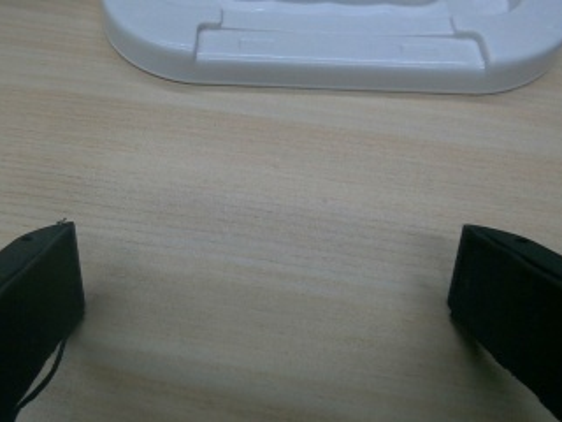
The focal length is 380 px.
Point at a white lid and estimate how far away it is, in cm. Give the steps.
Location: (432, 46)
Opposite edges: (115, 46), (559, 46)
Size in the image = 559 − 115 = 444 px
True size ≈ 14.7 cm
Depth = focal length × true size ÷ size in the image = 380 × 14.7 ÷ 444 = 12.6 cm
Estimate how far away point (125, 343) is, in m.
0.092
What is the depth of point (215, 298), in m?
0.098
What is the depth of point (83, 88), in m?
0.131
